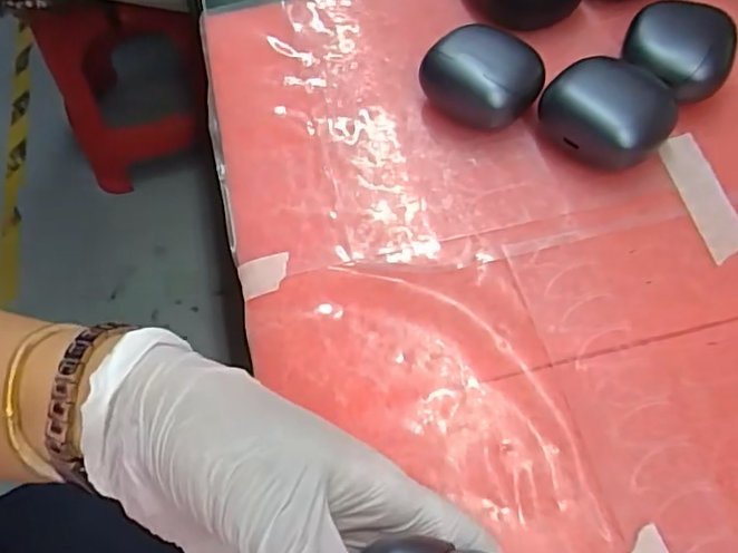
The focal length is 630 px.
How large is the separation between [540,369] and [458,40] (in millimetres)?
168

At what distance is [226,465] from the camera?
0.174 meters

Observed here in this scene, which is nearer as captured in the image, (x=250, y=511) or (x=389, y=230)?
(x=250, y=511)

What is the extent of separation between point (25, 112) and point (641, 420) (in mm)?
1500

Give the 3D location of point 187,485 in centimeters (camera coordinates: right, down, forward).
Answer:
(-5.1, 5.9, 17.5)

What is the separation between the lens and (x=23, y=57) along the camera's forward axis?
1504 millimetres

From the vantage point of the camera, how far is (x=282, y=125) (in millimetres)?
329

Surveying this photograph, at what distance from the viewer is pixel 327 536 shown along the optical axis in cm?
16.8

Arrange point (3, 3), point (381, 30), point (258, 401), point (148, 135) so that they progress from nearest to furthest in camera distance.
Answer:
point (258, 401), point (381, 30), point (3, 3), point (148, 135)

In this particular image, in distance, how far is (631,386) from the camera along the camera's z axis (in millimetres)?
244

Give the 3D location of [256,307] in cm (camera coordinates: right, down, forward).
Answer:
(-5.0, 1.4, 27.7)

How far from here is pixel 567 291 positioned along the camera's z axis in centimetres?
26.7

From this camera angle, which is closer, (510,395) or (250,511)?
(250,511)

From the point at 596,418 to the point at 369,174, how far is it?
6.05 inches

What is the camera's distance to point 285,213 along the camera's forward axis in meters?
0.302

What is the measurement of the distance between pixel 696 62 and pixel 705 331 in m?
0.131

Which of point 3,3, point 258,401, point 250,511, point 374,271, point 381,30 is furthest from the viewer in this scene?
point 3,3

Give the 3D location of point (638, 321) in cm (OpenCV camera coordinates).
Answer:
(11.1, 1.9, 25.7)

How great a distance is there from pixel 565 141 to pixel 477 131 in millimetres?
44

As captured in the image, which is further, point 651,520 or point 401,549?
point 651,520

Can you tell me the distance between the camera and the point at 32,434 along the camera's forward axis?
0.732 feet

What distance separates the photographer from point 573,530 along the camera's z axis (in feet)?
0.721

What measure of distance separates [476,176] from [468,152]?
16 millimetres
